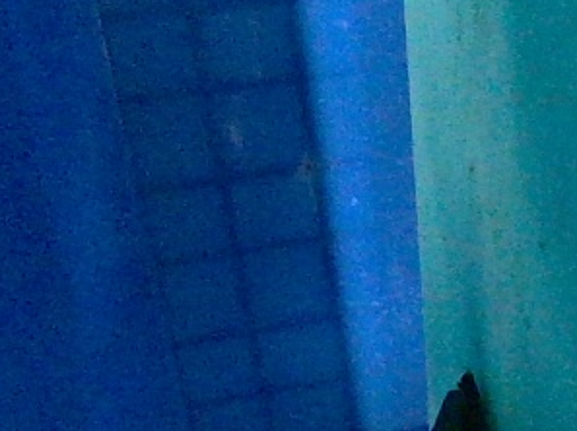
[request] Based on this photo, what's the distance between the surface at (539, 278) and the surface at (234, 39)?
a: 20 centimetres
b: 33 centimetres
[reply] a
[request] what is distance of the surface at (234, 39) to the camera
a: 25 centimetres
b: 48 centimetres
[reply] a
[request] Compute the norm of the vector from the surface at (286, 358) to the surface at (523, 210).
a: 15 centimetres
b: 22 centimetres
c: 31 centimetres
d: 45 centimetres
[reply] b
[request] For this image, determine the depth of the surface at (327, 24).
a: 115 centimetres
b: 54 centimetres
c: 25 centimetres
d: 248 centimetres
[reply] c
[request] Please tell me the depth of the surface at (523, 210) as seen from the camera.
a: 5 centimetres
b: 7 centimetres
[reply] b
[request] I'd like the distance from the camera to the surface at (506, 253).
a: 7 centimetres
b: 11 centimetres
[reply] a
[request] How far off is the surface at (506, 253) from the surface at (327, 24)?
a: 32 centimetres
b: 19 centimetres
[reply] b
[request] Which one is closer up, the surface at (286, 358) or the surface at (539, 278)?
a: the surface at (286, 358)
b: the surface at (539, 278)
[reply] b
